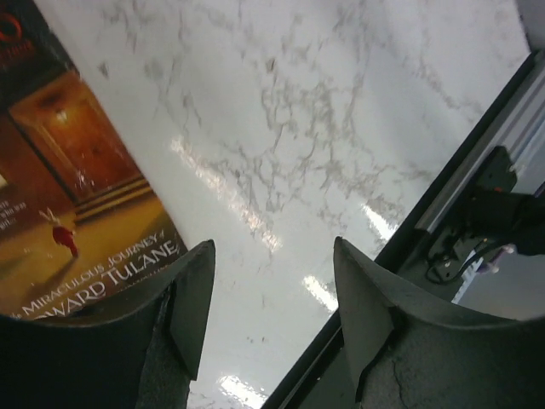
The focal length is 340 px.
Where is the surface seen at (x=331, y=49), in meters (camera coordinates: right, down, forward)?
(0.050, -0.145, 0.309)

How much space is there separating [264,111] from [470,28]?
30.2 cm

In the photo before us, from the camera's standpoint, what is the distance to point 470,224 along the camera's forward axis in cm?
42.1

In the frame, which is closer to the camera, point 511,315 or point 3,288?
point 3,288

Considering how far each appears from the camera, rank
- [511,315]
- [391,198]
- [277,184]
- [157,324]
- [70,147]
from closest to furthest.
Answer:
[157,324] < [70,147] < [277,184] < [391,198] < [511,315]

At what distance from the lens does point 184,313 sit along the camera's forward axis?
9.9 centimetres

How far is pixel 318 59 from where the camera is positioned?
0.30 m

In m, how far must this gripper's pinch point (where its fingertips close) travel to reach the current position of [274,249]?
0.16

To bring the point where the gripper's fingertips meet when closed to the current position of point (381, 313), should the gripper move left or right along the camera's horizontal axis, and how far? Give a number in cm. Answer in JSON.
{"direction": "right", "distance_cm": 2.7}

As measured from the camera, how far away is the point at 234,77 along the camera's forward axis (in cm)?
26.8

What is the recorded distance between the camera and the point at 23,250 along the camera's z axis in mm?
200

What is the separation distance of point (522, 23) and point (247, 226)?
47.6cm

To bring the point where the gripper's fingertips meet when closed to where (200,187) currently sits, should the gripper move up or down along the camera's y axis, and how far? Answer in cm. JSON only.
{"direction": "up", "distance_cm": 3.4}

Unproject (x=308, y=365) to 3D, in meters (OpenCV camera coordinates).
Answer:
(0.032, 0.166, 0.347)

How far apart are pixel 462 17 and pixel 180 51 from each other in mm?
343

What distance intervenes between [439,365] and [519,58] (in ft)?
1.82

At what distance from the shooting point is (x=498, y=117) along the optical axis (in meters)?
0.45

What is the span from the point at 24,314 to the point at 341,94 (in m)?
0.30

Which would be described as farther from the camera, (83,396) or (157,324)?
(157,324)

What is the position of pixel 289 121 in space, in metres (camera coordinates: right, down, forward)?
(0.010, -0.075, 0.297)

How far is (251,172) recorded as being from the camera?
286 mm

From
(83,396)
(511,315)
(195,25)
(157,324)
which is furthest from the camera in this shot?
(511,315)

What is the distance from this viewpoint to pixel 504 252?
479 mm

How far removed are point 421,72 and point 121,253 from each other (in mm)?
352

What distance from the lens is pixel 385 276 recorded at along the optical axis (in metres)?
0.10

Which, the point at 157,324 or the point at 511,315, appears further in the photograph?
the point at 511,315

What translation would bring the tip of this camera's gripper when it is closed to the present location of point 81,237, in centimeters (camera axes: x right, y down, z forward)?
(-12.3, 0.1, 6.2)
